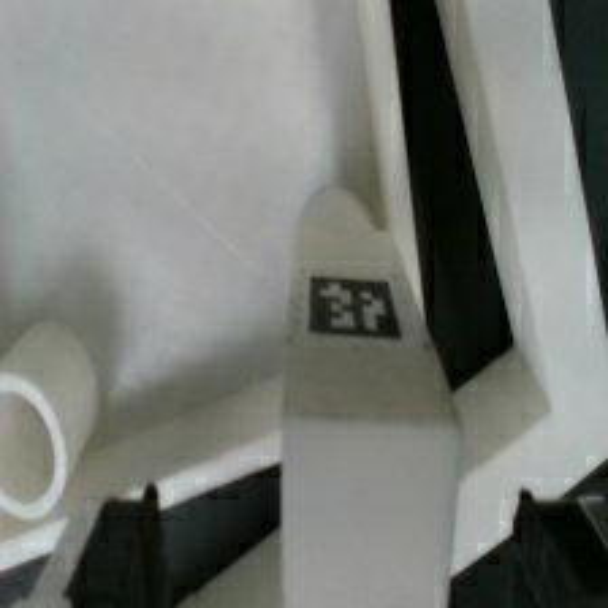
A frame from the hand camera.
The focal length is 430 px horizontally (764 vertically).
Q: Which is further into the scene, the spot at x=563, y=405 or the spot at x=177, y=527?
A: The spot at x=177, y=527.
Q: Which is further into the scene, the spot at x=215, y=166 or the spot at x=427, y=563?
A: The spot at x=215, y=166.
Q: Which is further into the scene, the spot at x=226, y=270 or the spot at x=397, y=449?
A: The spot at x=226, y=270.
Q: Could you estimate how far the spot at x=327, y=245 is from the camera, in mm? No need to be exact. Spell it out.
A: One hundred twenty-three millimetres.
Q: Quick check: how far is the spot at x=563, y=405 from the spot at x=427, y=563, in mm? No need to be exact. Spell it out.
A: Ninety-one millimetres.
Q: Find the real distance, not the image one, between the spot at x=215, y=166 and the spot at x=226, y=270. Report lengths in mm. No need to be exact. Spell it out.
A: Twenty-two millimetres.
